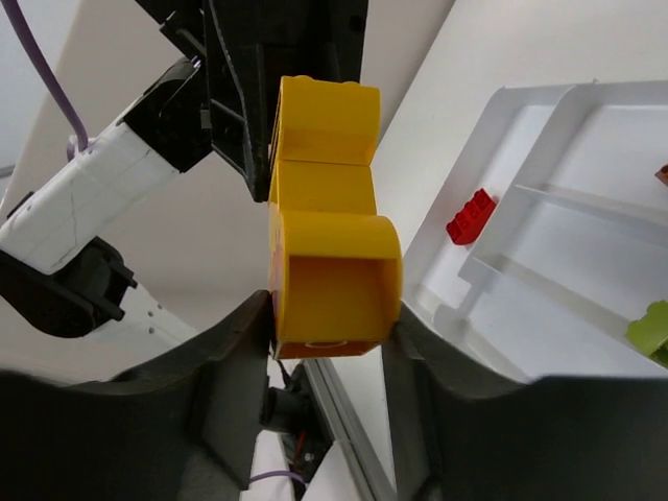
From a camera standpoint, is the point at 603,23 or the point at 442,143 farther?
the point at 442,143

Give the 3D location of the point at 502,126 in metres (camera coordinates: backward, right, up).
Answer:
(-0.482, 0.188, 0.143)

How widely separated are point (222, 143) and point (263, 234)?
0.625 m

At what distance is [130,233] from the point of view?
75.3cm

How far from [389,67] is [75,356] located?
0.801m

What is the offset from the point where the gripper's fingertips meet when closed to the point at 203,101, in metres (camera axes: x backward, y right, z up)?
(-0.133, -0.091, 0.120)

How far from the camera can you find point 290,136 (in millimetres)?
126

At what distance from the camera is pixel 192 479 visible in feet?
0.229

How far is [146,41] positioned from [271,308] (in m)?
0.709

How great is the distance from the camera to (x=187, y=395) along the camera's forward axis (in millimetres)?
66

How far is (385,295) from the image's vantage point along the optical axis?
4.51 inches

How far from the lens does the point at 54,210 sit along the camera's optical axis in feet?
1.108

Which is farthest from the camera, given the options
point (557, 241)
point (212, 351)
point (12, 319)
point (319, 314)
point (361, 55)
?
point (12, 319)

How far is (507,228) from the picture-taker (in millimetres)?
405

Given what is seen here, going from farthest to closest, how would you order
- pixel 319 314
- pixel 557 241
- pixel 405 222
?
pixel 405 222 > pixel 557 241 > pixel 319 314

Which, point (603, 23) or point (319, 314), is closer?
point (319, 314)

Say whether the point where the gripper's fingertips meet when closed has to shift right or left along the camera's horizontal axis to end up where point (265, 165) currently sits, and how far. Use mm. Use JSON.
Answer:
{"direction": "left", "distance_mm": 24}

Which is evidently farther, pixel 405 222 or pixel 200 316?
pixel 200 316

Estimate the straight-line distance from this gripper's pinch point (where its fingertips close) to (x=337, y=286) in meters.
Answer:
0.037

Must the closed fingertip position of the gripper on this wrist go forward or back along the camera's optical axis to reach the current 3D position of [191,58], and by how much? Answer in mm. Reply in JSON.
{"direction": "forward", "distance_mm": 124}

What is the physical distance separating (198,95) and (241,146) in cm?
11.0

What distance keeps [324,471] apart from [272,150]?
495 millimetres

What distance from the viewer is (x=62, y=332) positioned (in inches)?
15.86

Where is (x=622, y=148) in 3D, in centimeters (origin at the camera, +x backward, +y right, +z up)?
(-34.0, 23.4, 8.3)

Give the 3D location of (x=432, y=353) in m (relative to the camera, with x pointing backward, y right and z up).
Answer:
(-0.088, 0.019, -0.023)

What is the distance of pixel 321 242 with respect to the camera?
0.357 feet

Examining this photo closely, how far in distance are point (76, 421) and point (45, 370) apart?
881mm
